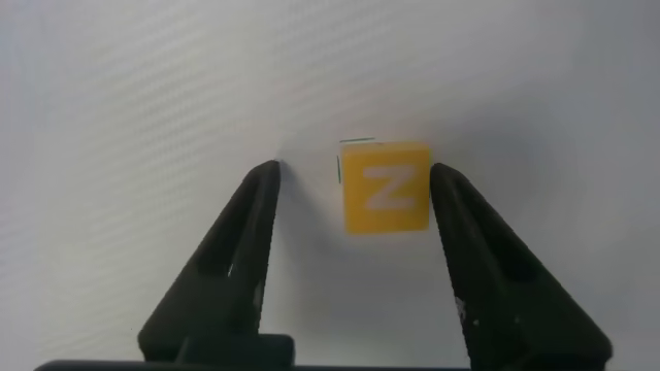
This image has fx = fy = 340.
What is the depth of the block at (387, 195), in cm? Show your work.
True span ≈ 3.1 cm
Edge pixels: (385, 142), (389, 231)
Apparent span = √((389 − 385)² + (231 − 142)²) = 89 px
Distance = focal length × true span / apparent span = 340 × 3.1 / 89 = 11.8 cm
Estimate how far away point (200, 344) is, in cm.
6.9
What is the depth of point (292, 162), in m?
0.13
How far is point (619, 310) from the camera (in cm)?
14.7
